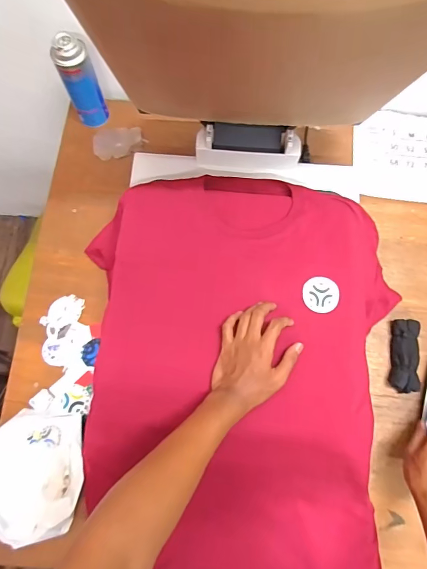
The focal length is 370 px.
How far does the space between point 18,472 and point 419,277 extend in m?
0.803

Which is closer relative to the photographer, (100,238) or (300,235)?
(300,235)

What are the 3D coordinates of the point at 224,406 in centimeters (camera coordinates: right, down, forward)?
(1.4, 16.1, 48.5)

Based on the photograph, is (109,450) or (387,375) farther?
(387,375)

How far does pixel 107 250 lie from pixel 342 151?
53.8 cm

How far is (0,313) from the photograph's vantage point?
4.931ft

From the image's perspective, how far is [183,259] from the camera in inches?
24.39

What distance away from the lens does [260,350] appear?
0.526 m

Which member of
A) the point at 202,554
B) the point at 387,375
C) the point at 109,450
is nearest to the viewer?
the point at 109,450

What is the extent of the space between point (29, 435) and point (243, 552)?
1.315 feet

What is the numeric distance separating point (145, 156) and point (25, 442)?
1.810 feet

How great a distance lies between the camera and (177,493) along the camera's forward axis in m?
0.367

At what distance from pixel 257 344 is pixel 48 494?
0.410 meters

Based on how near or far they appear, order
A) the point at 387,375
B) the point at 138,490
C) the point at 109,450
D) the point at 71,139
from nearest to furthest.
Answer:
the point at 138,490 → the point at 109,450 → the point at 387,375 → the point at 71,139

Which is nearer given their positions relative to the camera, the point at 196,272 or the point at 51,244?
the point at 196,272

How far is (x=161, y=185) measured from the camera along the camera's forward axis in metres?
0.642

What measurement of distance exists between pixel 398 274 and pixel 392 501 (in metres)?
0.403

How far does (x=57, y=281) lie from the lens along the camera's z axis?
0.709m

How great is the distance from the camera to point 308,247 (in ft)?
2.068

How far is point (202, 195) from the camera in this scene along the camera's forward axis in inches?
25.14

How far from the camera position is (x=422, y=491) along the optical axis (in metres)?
0.518

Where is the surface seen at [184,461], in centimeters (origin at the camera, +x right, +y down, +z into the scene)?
(-3.0, 18.9, 39.2)

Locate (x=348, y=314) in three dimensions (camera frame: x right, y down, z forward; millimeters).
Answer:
(217, 49, 593)
